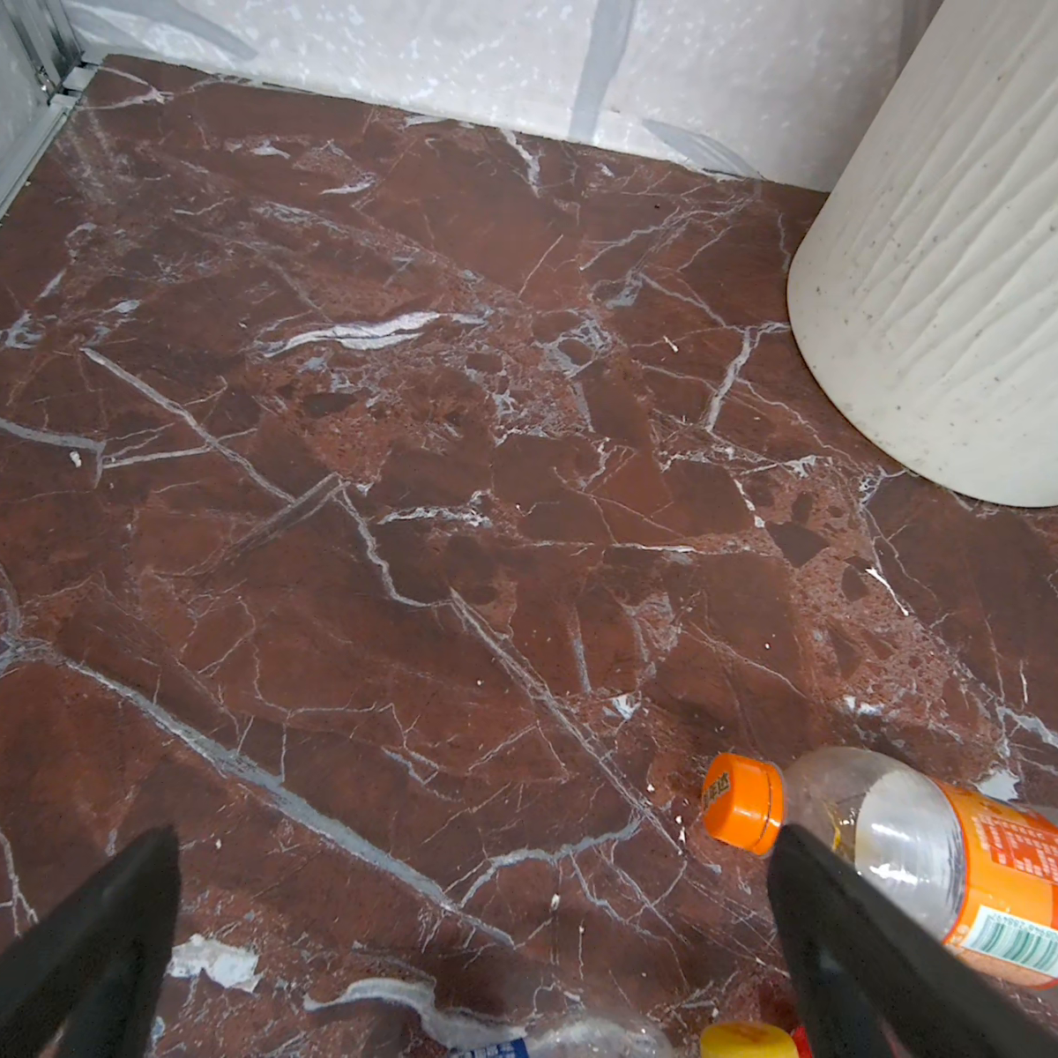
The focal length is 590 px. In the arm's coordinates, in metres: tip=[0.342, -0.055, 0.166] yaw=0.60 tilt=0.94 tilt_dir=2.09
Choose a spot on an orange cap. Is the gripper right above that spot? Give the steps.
Orange cap: at (742, 784)
Going straight down, the gripper lands at: (423, 860)
Error right in the picture ≈ 0.112 m
Error up in the picture ≈ 0.023 m
Picture right, in the arm's axes = (cos(yaw), sin(yaw)) = (cos(0.60), sin(0.60)) = (0.825, 0.565)
Picture up, in the arm's axes = (-sin(yaw), cos(yaw)) = (-0.565, 0.825)
Move = error right × picture right + error up × picture up = 0.112 × (0.825, 0.565) + 0.023 × (-0.565, 0.825) = (0.079, 0.082) m
New position = tip + move = (0.342, -0.055) + (0.079, 0.082) = (0.421, 0.027) m
Distance to move = √(0.079² + 0.082²) = 0.114 m
Lined up (within 0.02 m)? 0.114 ≥ 0.02, so no
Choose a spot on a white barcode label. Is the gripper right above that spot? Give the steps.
White barcode label: at (1007, 938)
Going straight down, the gripper lands at: (423, 860)
Error right in the picture ≈ 0.188 m
Error up in the picture ≈ -0.022 m
Picture right, in the arm's axes = (cos(yaw), sin(yaw)) = (cos(0.60), sin(0.60)) = (0.825, 0.565)
Picture up, in the arm's axes = (-sin(yaw), cos(yaw)) = (-0.565, 0.825)
Move = error right × picture right + error up × picture up = 0.188 × (0.825, 0.565) + (-0.022) × (-0.565, 0.825) = (0.168, 0.088) m
New position = tip + move = (0.342, -0.055) + (0.168, 0.088) = (0.510, 0.033) m
Distance to move = √(0.168² + 0.088²) = 0.190 m
Lined up (within 0.02 m)? 0.190 ≥ 0.02, so no
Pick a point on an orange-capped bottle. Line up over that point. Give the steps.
Orange-capped bottle: at (1031, 887)
Going straight down, the gripper lands at: (423, 860)
Error right in the picture ≈ 0.197 m
Error up in the picture ≈ -0.008 m
Picture right, in the arm's axes = (cos(yaw), sin(yaw)) = (cos(0.60), sin(0.60)) = (0.825, 0.565)
Picture up, in the arm's axes = (-sin(yaw), cos(yaw)) = (-0.565, 0.825)
Move = error right × picture right + error up × picture up = 0.197 × (0.825, 0.565) + (-0.008) × (-0.565, 0.825) = (0.167, 0.105) m
New position = tip + move = (0.342, -0.055) + (0.167, 0.105) = (0.509, 0.050) m
Distance to move = √(0.167² + 0.105²) = 0.197 m
Lined up already (within 0.02 m)? 0.197 ≥ 0.02, so no
